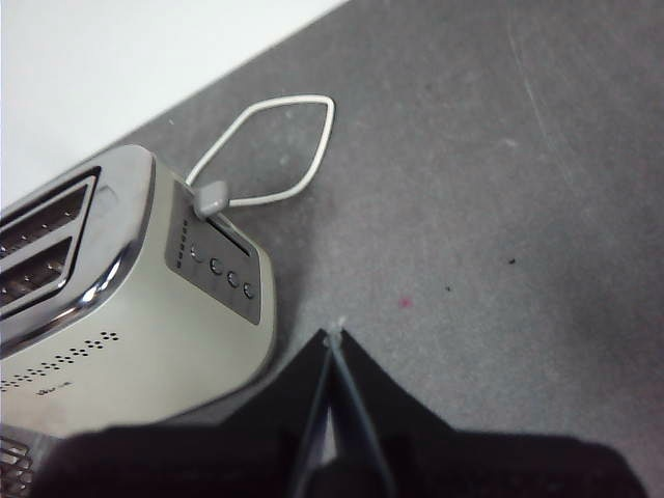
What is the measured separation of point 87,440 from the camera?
55 millimetres

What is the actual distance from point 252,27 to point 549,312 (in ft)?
1.988

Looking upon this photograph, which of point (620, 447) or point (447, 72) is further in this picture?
point (447, 72)

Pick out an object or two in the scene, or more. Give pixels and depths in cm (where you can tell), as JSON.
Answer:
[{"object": "button", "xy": [216, 267], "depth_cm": 35.4}, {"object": "white power cord", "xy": [328, 129]}]

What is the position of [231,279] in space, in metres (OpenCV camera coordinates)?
(-0.085, 0.025, 0.366)

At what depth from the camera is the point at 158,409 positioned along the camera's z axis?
0.394 metres

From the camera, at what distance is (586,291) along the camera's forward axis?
1.060ft

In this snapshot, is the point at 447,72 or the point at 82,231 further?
the point at 447,72

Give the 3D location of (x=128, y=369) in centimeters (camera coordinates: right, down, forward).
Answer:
(-15.2, 8.8, 33.6)

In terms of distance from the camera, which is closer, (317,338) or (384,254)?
(317,338)

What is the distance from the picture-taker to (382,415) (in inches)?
3.34

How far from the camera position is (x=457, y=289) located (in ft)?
1.209

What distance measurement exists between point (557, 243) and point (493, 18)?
303 millimetres

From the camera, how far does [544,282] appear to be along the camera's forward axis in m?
0.340

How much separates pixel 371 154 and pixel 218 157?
24.5 cm

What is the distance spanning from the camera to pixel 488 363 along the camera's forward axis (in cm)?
32.8

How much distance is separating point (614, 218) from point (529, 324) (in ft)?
0.329

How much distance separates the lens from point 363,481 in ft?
0.276
